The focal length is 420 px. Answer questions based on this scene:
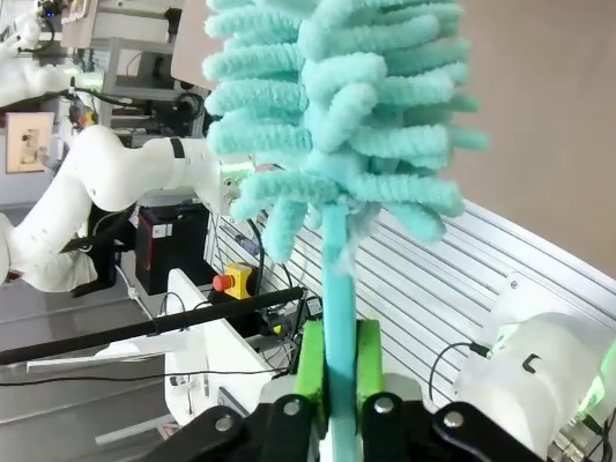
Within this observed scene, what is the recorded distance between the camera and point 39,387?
263.9cm

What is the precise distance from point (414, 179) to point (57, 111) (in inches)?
130.73

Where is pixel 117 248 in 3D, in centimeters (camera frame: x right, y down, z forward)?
(-136.3, 11.7, 277.7)

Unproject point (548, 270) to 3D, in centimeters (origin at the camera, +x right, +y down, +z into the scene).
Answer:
(32.9, 5.2, 50.6)

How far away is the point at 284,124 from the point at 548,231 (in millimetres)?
371

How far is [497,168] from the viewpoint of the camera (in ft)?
1.371

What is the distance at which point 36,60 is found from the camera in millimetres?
1772

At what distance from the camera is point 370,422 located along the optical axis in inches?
3.74

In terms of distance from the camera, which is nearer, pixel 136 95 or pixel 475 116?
pixel 475 116

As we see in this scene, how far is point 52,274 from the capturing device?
8.041 feet

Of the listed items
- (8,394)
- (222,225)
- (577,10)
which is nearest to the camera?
(577,10)

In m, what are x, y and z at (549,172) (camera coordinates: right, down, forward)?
(0.245, -0.062, 0.374)

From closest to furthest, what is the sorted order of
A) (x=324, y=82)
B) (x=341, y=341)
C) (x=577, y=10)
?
(x=324, y=82)
(x=341, y=341)
(x=577, y=10)

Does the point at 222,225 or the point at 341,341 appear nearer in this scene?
the point at 341,341

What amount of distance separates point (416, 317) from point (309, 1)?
25.51 inches

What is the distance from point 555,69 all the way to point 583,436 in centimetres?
46.3

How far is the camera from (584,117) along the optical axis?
0.338 m

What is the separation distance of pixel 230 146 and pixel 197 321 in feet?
1.744

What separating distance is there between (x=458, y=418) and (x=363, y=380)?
0.105 feet

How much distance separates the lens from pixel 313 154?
0.105 metres

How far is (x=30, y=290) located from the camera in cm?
362.5

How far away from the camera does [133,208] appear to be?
2.543 meters
